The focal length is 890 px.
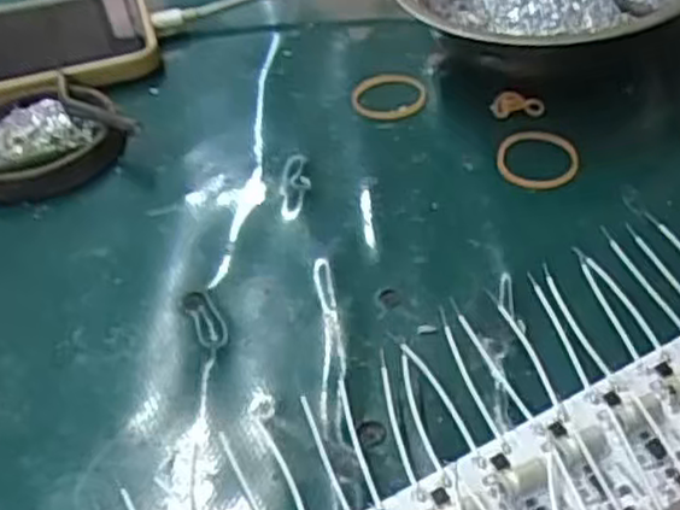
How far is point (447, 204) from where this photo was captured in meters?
0.315

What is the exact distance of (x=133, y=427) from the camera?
0.261 metres

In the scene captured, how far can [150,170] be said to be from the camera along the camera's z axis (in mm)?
360

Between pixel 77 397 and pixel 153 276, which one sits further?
pixel 153 276

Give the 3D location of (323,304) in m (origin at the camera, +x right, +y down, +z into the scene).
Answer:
(-0.005, 0.016, 0.287)

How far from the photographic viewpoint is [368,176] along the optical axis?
0.332 metres

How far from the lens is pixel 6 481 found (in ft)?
0.838

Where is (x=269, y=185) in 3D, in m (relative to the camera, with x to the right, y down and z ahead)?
(-0.026, -0.026, 0.335)

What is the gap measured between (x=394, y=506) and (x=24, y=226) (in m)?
0.190

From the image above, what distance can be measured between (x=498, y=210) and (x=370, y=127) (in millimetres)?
73

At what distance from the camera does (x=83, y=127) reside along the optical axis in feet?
1.223

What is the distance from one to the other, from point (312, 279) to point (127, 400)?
0.069 meters

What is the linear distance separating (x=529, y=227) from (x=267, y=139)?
11.7 cm

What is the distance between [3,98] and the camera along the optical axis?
1.302ft

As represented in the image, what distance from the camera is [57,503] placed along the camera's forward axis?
0.247 metres

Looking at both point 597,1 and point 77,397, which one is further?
point 597,1

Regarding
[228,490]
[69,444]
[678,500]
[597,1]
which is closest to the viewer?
[678,500]

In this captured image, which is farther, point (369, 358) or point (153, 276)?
point (153, 276)

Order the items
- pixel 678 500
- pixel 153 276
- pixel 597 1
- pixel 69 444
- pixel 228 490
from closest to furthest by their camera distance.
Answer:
pixel 678 500, pixel 228 490, pixel 69 444, pixel 153 276, pixel 597 1

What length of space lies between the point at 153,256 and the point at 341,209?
6.7 centimetres

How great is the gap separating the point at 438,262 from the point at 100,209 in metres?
0.133

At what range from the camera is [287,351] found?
276 mm

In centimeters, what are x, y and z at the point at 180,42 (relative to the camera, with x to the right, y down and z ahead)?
(-7.8, -10.4, 44.3)
